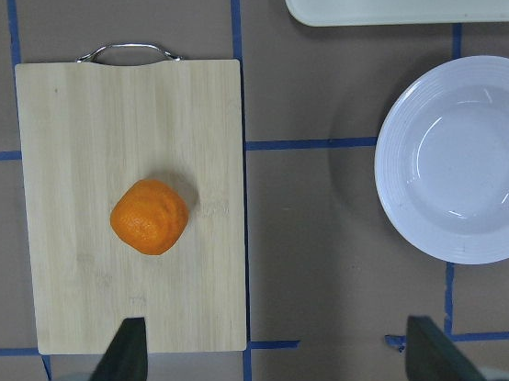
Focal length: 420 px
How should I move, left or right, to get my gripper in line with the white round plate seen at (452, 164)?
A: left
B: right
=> B
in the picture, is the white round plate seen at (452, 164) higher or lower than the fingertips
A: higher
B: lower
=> A
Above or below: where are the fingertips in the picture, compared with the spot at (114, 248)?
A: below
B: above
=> A
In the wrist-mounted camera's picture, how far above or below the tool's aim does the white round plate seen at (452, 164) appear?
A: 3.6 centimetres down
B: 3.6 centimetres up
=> B
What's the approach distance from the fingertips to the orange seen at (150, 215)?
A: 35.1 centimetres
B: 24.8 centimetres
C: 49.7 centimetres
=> B
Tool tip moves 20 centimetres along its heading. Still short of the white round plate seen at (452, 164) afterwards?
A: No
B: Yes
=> B
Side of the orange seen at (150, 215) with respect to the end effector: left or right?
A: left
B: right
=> A
